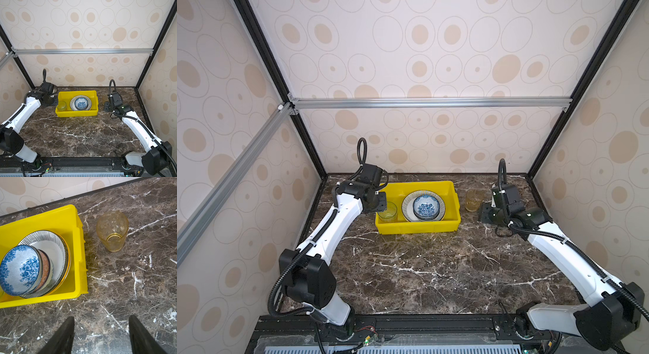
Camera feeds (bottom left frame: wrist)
Relative to the jaws, the side-to-side position of the orange-patterned bowl near (x=45, y=267) is 13.6cm left.
The along-axis distance from the fingertips to the orange-patterned bowl near (x=45, y=267) works out to 15.5cm.
